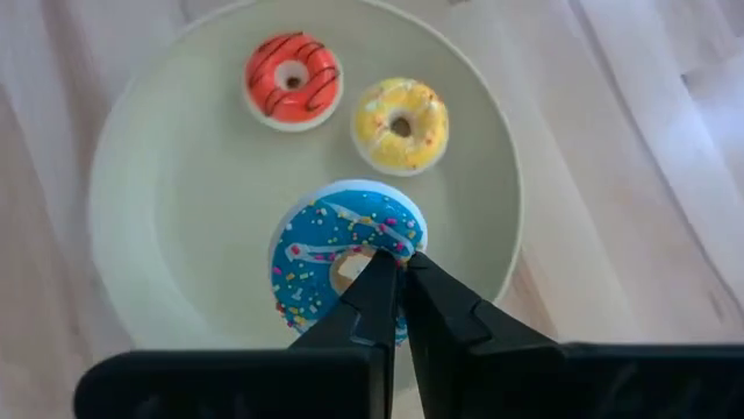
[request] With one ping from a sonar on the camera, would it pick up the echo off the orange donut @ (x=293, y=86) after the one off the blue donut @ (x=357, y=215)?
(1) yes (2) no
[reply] 1
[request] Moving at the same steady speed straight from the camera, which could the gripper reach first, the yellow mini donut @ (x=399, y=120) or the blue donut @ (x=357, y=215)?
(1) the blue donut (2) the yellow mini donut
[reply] 1
